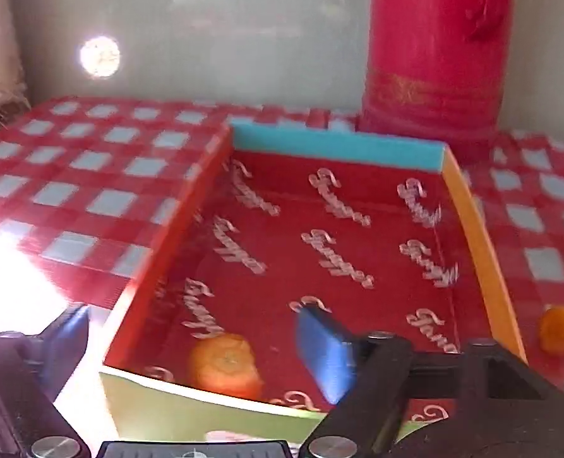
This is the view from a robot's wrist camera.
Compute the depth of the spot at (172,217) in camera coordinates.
Around 0.240 meters

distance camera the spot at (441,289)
Around 0.290 meters

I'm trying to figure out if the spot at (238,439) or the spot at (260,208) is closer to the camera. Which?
The spot at (238,439)

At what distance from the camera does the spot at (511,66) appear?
Around 0.510 meters

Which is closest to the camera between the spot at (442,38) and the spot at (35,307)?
The spot at (35,307)

